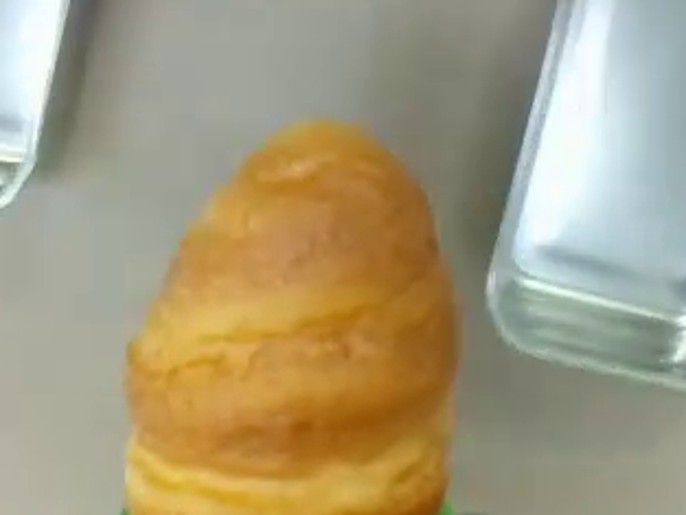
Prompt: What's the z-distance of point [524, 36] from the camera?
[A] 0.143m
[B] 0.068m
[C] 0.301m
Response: [C]

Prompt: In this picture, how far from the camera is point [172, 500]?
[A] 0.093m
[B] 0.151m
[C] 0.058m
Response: [A]

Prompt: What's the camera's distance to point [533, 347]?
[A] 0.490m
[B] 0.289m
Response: [B]

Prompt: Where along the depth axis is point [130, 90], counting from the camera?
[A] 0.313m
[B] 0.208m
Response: [A]

